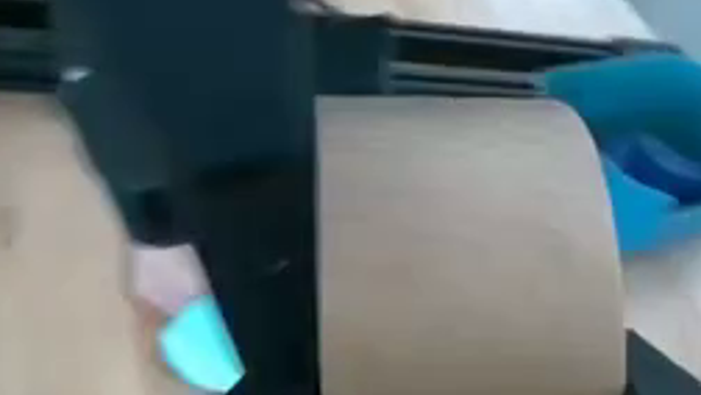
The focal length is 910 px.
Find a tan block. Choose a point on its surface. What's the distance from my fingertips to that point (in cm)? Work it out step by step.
Where the fingertips would meet: pixel (424, 377), depth ≈ 10.9 cm
Tan block: pixel (460, 318), depth ≈ 8.9 cm
Ahead = object depth - fingertip depth = 8.9 - 10.9 = -2.0 cm
Right of the fingertips ≈ 0.2 cm
Down from the fingertips ≈ -0.9 cm
Distance = √(ahead² + right² + down²) = √((-2.0)² + 0.2² + (-0.9)²) = 2.2 cm
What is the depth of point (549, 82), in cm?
50.4
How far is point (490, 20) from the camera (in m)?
0.65
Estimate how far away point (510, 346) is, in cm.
8.8
